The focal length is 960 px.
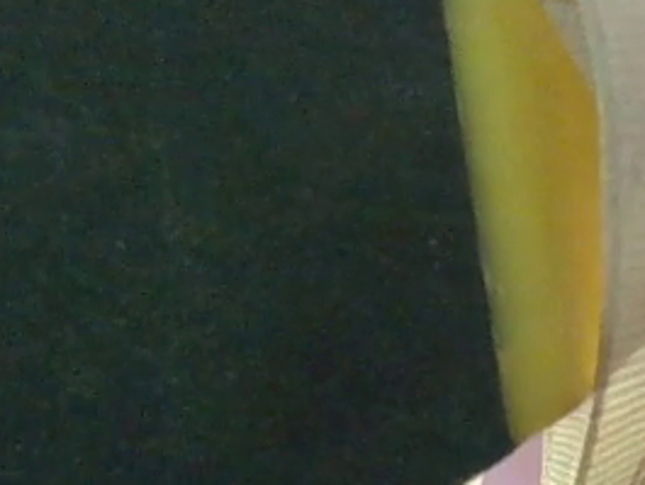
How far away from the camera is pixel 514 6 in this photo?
0.064 meters

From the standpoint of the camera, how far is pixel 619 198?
0.207 ft

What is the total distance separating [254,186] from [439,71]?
0.047 ft

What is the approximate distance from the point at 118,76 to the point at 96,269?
0.034ft

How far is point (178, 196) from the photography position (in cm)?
5.3

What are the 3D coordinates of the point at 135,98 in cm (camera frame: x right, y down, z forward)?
(-0.9, -0.7, 5.4)

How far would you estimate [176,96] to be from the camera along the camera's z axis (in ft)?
0.179

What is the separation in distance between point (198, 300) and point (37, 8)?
0.054 feet

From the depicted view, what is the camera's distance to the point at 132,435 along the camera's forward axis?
0.164 ft

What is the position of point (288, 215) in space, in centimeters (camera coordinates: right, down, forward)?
(-0.2, -0.1, 5.5)

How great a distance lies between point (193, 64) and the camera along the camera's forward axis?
5.5 centimetres

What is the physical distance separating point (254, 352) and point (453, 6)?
1.00 inches

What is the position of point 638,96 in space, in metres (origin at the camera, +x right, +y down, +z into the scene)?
(0.021, -0.010, 0.064)

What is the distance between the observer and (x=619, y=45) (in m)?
0.064

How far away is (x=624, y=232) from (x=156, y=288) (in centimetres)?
3.1

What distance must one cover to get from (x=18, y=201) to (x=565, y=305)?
0.032 metres

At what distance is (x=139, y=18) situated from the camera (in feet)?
0.180

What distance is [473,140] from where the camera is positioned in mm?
60
